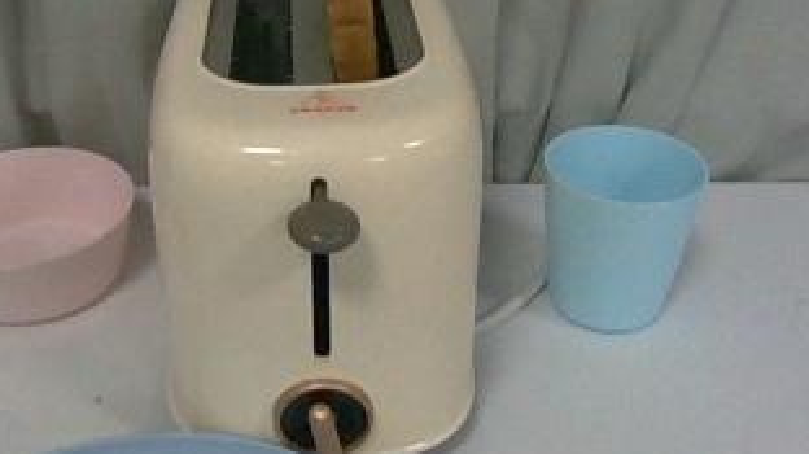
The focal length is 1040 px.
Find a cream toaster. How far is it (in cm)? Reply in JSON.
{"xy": [317, 201], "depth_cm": 34.9}
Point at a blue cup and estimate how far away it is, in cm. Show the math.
Pixel: (605, 289)
Edges: (627, 128), (627, 330)
Size in pixels = 330 - 128 = 202 px
Actual size ≈ 10.1 cm
Depth = focal length * actual size / size in pixels = 1040 * 10.1 / 202 = 52.0 cm
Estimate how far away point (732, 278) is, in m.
0.546
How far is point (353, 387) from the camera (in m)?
0.398
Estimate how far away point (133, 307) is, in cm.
53.4
